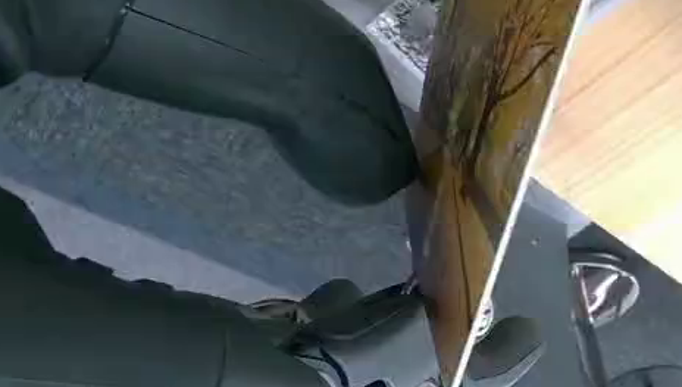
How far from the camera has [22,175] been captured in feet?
3.935

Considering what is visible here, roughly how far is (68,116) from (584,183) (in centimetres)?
106.0

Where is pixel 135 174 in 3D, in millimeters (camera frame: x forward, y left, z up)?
(1225, 374, 36)

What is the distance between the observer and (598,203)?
0.220 m

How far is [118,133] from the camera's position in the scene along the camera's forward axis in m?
1.153

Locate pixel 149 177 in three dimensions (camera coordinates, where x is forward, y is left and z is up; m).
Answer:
(1.234, 0.353, 0.031)

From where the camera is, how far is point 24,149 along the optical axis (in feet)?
3.818

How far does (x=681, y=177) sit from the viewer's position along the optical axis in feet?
0.679

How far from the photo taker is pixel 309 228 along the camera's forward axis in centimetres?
140.3

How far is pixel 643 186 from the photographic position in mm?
211

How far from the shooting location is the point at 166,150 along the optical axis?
1.198 meters

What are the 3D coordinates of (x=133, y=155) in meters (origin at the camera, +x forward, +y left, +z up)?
(1.193, 0.370, 0.070)

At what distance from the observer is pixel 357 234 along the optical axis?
4.660 ft
